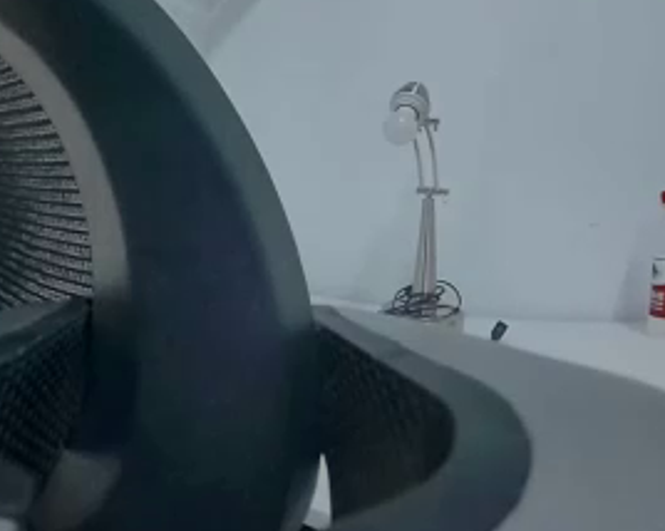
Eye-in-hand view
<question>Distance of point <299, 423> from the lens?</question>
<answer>9.7 centimetres</answer>
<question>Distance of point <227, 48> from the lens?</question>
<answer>102.3 centimetres</answer>
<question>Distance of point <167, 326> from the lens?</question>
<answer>8.2 centimetres</answer>
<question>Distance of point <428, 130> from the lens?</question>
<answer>61.6 centimetres</answer>
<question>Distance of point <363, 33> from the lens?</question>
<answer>84.4 centimetres</answer>
